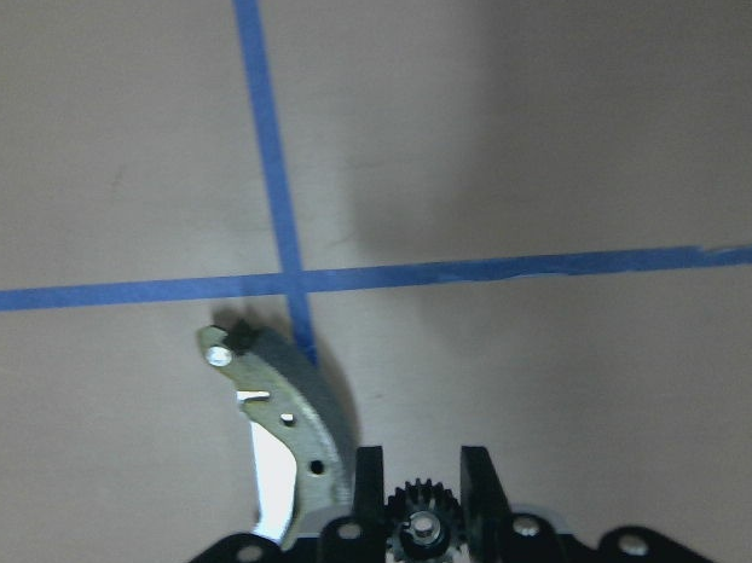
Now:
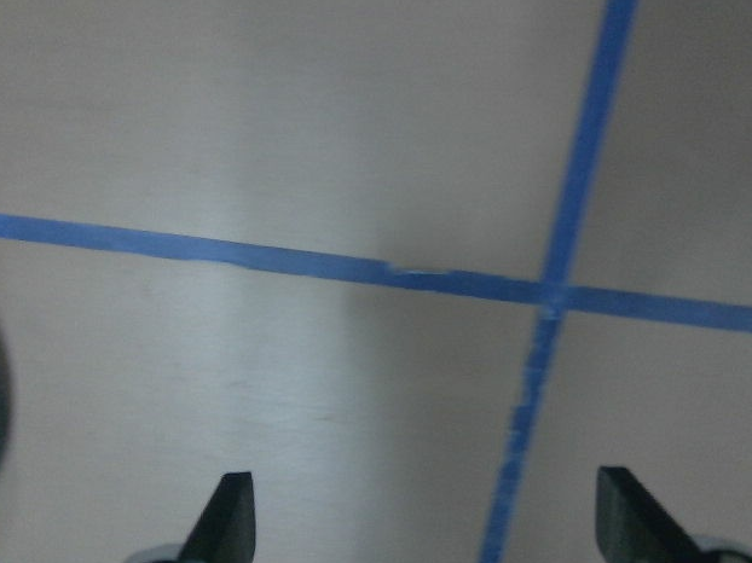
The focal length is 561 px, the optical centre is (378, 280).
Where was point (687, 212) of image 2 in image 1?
out of view
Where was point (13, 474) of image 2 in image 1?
hidden
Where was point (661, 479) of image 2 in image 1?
out of view
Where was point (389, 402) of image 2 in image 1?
out of view
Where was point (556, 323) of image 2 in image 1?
out of view
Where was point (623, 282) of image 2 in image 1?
out of view
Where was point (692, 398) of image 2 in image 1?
out of view
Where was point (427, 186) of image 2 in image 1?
out of view
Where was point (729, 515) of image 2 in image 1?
out of view
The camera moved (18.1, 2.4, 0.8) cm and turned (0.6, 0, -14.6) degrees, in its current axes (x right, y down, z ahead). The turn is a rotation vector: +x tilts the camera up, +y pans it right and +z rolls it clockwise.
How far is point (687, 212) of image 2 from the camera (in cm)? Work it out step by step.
Match in image 1: out of view, so can't triangulate
Depth ≈ 20.1 cm
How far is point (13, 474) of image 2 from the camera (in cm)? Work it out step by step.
Match in image 1: hidden, so can't triangulate
Depth ≈ 25.7 cm
